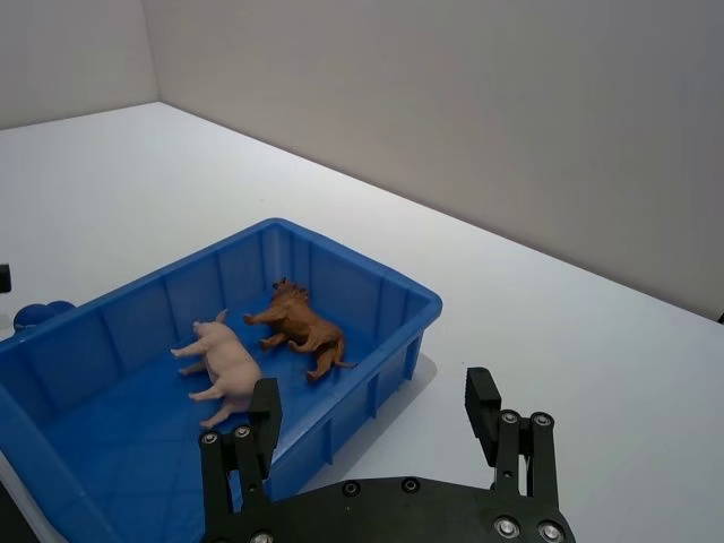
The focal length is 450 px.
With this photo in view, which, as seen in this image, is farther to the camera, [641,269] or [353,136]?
[353,136]

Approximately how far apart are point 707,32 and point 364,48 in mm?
338

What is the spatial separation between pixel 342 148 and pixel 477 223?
22.1 cm

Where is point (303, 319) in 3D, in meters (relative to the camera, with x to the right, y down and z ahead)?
(-0.045, 0.038, 0.356)

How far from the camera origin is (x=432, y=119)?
525mm

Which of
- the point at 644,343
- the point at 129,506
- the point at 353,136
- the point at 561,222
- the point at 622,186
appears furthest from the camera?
the point at 353,136

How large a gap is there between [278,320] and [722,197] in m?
0.395

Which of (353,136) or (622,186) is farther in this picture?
(353,136)

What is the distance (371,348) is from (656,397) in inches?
8.90

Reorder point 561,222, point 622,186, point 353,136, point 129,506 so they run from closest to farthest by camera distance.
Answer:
point 129,506 → point 622,186 → point 561,222 → point 353,136

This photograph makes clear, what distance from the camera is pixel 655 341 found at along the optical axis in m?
0.396

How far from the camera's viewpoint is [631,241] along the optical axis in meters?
0.447

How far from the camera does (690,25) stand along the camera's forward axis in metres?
0.351

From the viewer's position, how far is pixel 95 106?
2.515 ft

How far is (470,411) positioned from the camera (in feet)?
0.544

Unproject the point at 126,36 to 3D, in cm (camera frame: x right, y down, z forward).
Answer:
(-39.9, -40.2, 75.3)

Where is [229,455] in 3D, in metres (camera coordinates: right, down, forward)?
(-0.043, 0.060, 0.145)

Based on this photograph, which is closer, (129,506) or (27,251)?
(129,506)

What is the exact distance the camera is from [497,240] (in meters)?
0.524

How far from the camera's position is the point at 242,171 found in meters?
0.623

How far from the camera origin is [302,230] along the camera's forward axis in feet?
1.248

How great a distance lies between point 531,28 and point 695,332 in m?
0.323

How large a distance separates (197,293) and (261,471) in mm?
235
